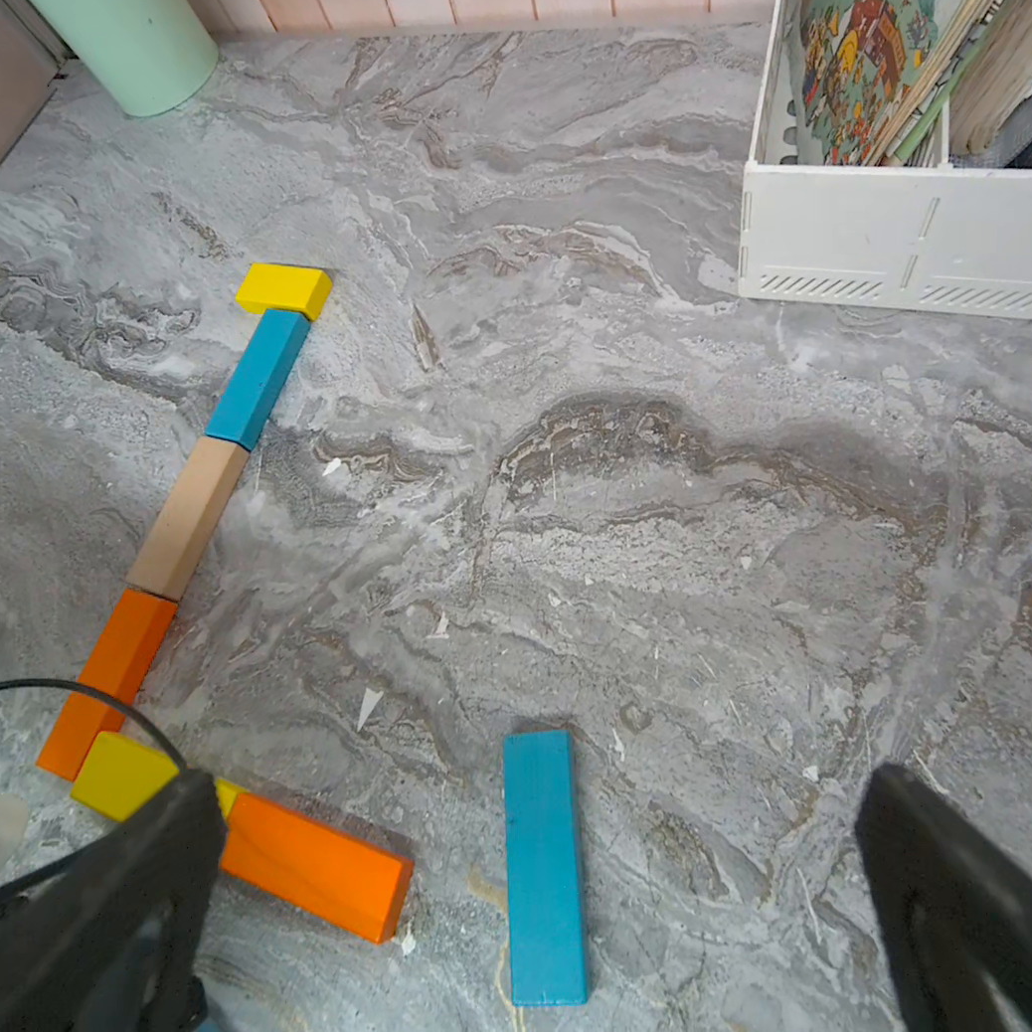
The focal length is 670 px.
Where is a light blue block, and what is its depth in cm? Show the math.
Position in the image: (541, 818)
Edge pixels: (507, 871), (579, 866)
Size in pixels = √((579 − 507)² + (871 − 866)²) = 72 px
Real size ≈ 3.0 cm
Distance = focal length × real size / size in pixels = 670 × 3.0 / 72 = 27.9 cm
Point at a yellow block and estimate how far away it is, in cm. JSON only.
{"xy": [282, 288], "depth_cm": 46.1}
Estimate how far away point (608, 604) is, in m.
0.331
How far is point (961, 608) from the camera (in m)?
0.295
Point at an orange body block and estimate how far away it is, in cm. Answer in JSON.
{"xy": [329, 872], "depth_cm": 29.3}
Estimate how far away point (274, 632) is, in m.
0.364
